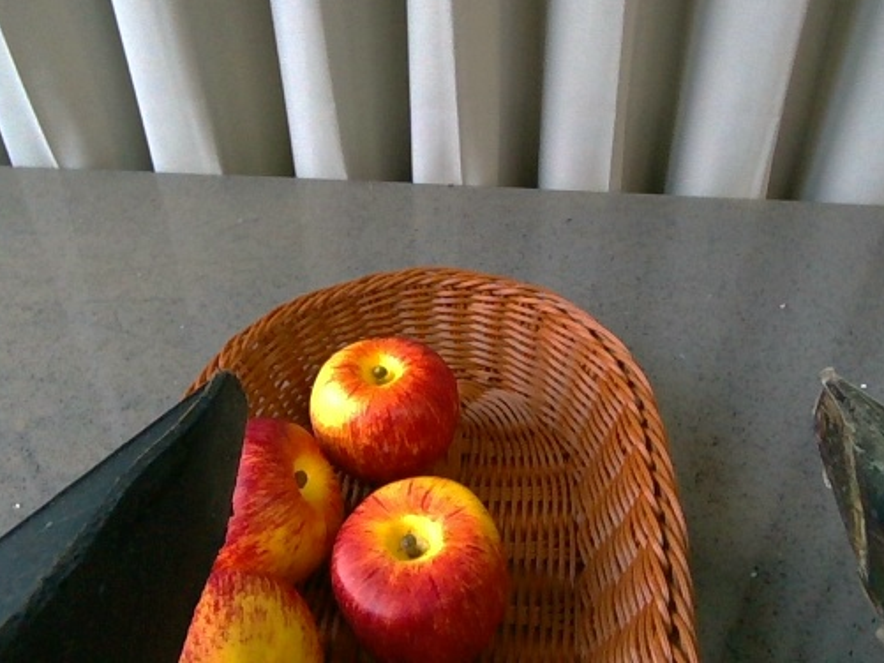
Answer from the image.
Input: In this picture, the woven orange basket at (x=604, y=415) is left of the gripper or right?
Output: Right
Input: What forward advance puts the fingertips level with the woven orange basket at (x=604, y=415)?
Output: Around 192 millimetres
